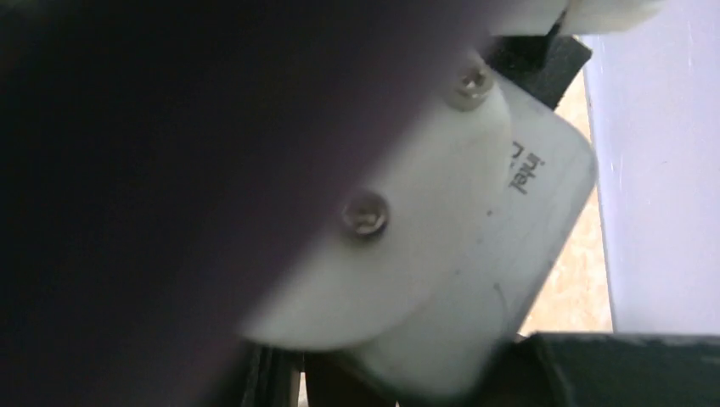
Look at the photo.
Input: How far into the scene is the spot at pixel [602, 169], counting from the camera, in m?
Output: 0.493 m
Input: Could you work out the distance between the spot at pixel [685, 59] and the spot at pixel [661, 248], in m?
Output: 0.238 m
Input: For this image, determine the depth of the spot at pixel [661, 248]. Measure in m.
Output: 0.476 m
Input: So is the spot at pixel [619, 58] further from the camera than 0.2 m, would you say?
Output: yes
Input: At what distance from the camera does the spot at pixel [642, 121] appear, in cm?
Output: 43.5 cm
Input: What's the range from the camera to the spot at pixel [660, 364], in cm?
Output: 3.2 cm
